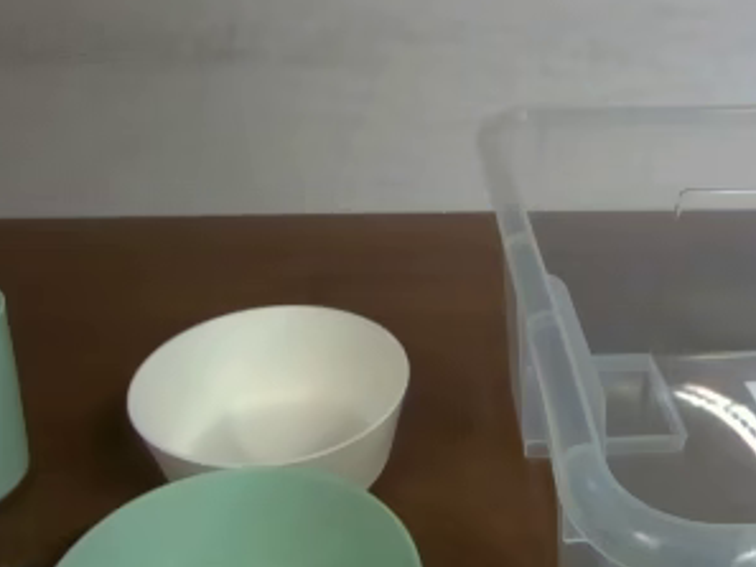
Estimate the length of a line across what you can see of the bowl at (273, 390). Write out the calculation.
True size ~ 11.4 cm
Opposite edges: (131, 389), (400, 397)
Size in the image = sqrt((400 - 131)**2 + (397 - 389)**2) = 269 px
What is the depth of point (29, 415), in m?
0.413
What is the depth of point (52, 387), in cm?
43.4
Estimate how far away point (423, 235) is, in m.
0.595
